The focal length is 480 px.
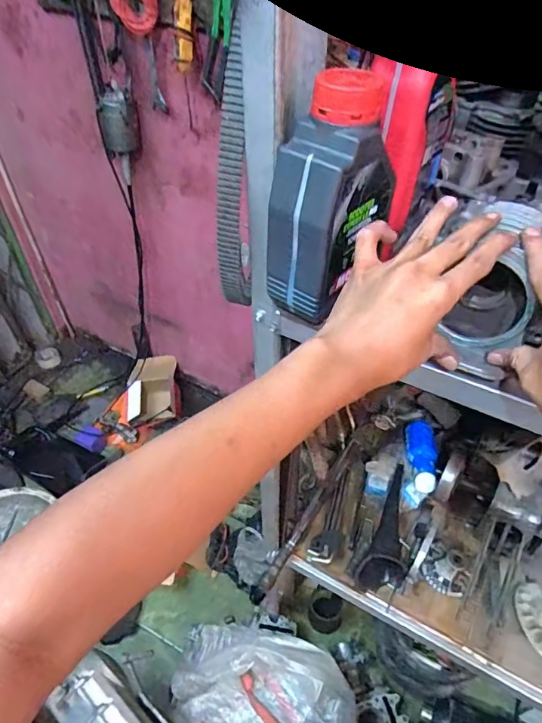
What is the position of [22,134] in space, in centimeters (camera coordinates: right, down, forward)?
(-70.4, -63.6, 139.6)

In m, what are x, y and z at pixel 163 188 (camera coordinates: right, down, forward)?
(-0.282, -0.449, 1.285)

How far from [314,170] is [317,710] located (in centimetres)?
103.0

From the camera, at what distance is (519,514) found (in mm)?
780

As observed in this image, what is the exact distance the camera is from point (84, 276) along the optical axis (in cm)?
172.1

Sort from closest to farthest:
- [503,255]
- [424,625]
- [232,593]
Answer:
1. [503,255]
2. [424,625]
3. [232,593]

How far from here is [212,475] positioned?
288 mm

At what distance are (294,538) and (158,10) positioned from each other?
105.3cm

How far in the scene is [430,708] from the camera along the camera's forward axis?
1.072 m

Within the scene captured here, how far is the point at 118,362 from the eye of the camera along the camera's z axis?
6.468 ft

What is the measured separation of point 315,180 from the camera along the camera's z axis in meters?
0.376

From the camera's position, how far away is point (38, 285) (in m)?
1.832

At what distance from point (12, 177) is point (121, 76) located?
64.7 centimetres

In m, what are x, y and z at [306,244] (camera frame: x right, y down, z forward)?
(0.029, -0.097, 0.408)

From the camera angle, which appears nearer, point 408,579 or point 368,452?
point 408,579

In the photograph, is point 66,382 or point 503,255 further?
point 66,382

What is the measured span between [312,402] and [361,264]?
0.400 feet

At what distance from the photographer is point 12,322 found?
1.839 m

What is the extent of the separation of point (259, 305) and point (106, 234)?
1238mm

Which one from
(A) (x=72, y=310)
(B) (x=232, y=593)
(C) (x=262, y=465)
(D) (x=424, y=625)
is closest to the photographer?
(C) (x=262, y=465)

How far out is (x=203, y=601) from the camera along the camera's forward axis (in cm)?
129.6

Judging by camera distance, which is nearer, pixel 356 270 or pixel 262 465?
pixel 262 465

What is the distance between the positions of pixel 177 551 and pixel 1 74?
1.487 m
